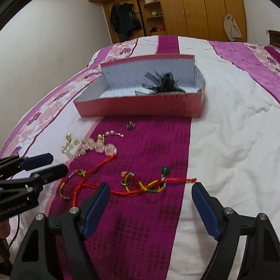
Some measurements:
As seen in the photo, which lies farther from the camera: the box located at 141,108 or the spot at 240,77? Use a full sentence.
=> Between the box located at 141,108 and the spot at 240,77, the more distant from the lens is the spot at 240,77.
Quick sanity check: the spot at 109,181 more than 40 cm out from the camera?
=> no
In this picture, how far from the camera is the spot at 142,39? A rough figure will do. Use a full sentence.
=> The picture puts the spot at 142,39 at a depth of 99 cm.
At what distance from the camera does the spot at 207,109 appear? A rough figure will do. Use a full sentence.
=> The spot at 207,109 sits 22 cm from the camera.
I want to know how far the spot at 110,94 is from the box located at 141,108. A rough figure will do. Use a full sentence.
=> In the real scene, the spot at 110,94 and the box located at 141,108 are separated by 16 cm, point to point.
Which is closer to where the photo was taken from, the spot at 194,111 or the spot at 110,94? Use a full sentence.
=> Comparing the spot at 194,111 with the spot at 110,94, the nearer to the camera is the spot at 194,111.
